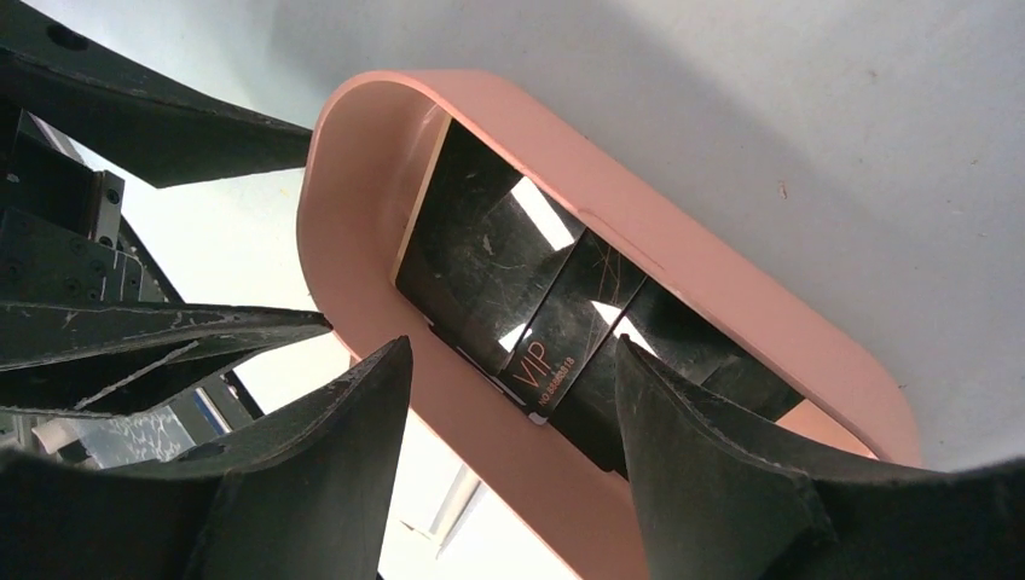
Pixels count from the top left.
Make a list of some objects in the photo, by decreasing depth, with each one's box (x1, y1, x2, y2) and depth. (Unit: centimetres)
black card: [395, 122, 584, 376], 16.8 cm
black card: [498, 231, 645, 420], 15.5 cm

